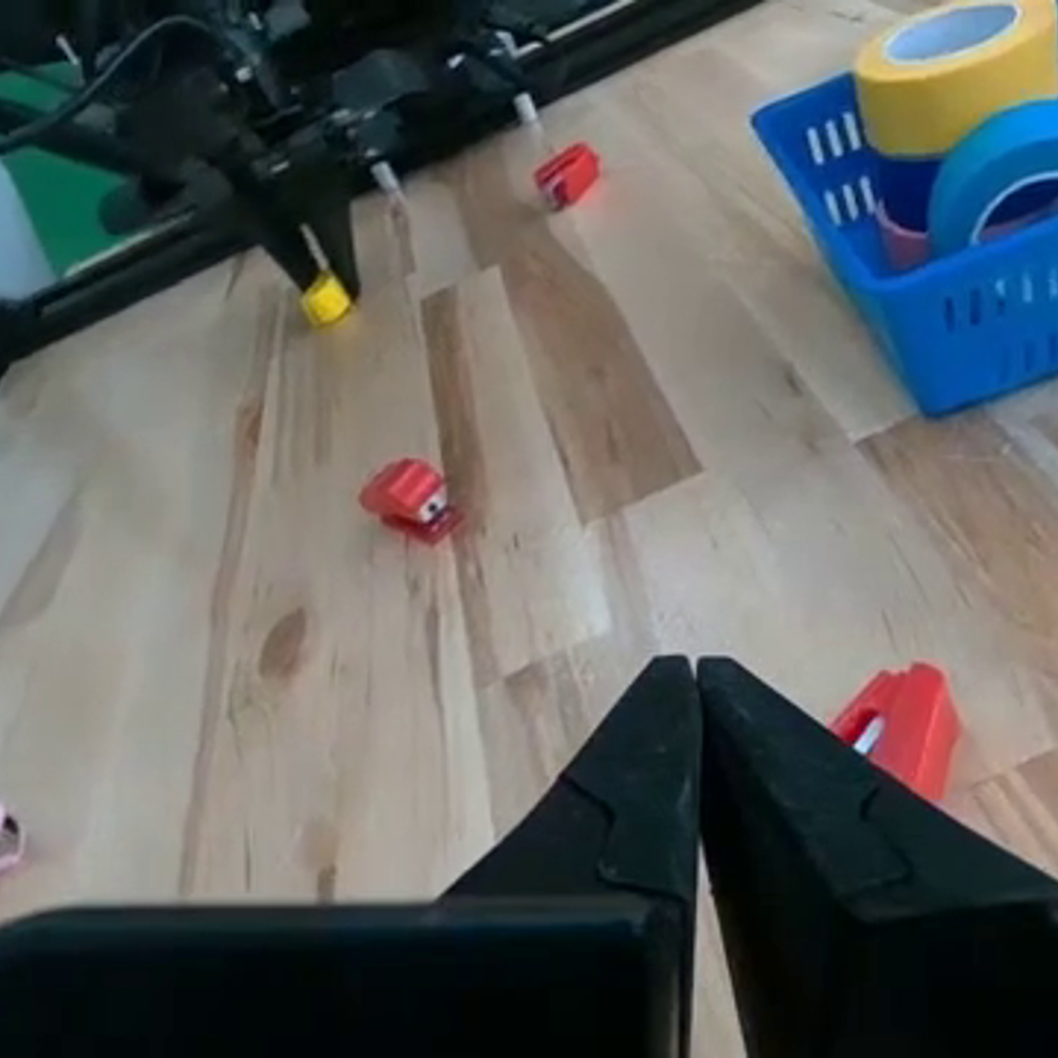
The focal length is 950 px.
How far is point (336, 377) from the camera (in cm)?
46.4
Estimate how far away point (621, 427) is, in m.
0.343
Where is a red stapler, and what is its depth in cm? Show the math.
Location: (900, 730)
Opposite edges: (864, 684), (952, 747)
Apparent size = √((952 - 864)² + (747 - 684)²) = 108 px
Physical size ≈ 2.2 cm
Distance = focal length × physical size / apparent size = 950 × 2.2 / 108 = 19.4 cm
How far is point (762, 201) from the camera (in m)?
0.433
